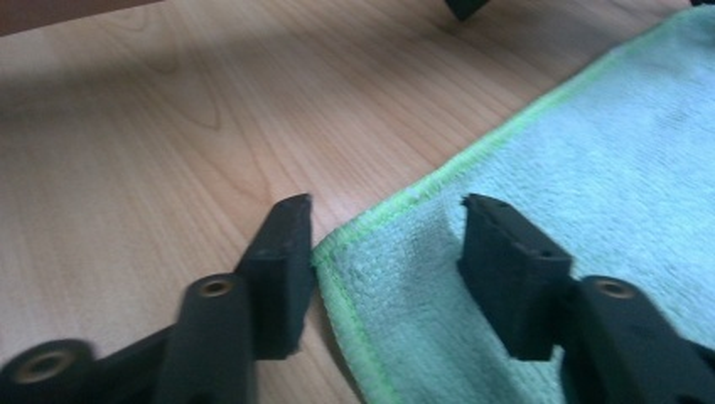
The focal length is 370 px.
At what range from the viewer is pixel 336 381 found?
0.094 metres

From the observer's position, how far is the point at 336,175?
12.8 cm

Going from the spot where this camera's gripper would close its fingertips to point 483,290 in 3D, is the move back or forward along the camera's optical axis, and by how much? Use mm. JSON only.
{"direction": "back", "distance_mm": 29}

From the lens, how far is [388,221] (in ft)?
0.389

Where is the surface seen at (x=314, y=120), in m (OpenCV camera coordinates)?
(-0.016, -0.031, 0.142)

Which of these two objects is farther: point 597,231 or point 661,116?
point 661,116

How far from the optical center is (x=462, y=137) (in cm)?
13.9

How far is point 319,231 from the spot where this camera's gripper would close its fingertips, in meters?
0.020

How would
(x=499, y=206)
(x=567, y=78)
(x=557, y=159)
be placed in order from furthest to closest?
(x=567, y=78) → (x=557, y=159) → (x=499, y=206)

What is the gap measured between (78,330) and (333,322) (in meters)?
0.069

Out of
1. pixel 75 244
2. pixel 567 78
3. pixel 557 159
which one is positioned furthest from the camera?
pixel 567 78

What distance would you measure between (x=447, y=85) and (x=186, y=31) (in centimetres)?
12.3

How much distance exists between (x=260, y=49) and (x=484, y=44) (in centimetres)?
10.3

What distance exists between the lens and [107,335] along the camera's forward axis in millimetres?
98

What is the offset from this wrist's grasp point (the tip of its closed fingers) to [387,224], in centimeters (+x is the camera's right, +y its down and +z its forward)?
(0.1, 0.1, 0.5)

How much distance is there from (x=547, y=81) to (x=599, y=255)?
0.082 metres

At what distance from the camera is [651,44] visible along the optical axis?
17.4 cm

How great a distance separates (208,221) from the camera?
4.62 inches

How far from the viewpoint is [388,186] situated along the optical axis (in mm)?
127

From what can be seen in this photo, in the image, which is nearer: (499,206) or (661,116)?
(499,206)

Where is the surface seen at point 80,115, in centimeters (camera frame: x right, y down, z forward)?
(-10.7, -3.3, 14.0)

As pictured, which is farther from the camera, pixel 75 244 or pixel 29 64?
pixel 29 64

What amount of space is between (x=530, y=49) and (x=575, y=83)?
27 mm

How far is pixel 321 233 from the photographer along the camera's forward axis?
0.336 ft

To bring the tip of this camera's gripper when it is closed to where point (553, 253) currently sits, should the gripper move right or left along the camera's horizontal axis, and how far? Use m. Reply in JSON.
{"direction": "right", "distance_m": 0.028}

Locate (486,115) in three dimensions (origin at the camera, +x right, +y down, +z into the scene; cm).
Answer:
(5.2, -3.4, 14.6)

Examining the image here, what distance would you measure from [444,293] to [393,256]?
0.070 ft
